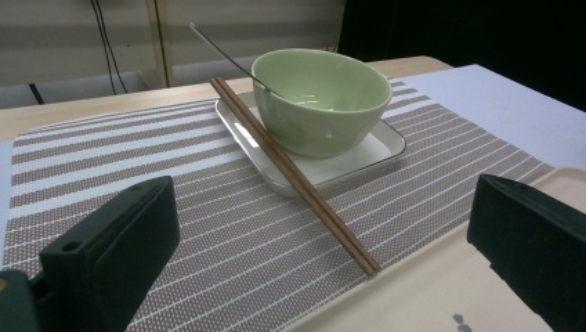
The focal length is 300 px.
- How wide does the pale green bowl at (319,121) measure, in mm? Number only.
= 100
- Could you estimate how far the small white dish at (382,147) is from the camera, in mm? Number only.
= 298
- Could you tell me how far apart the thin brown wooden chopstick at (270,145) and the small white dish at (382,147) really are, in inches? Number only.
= 4.7
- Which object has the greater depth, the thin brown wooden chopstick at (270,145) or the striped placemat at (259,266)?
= thin brown wooden chopstick
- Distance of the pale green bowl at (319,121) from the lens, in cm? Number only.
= 21.8
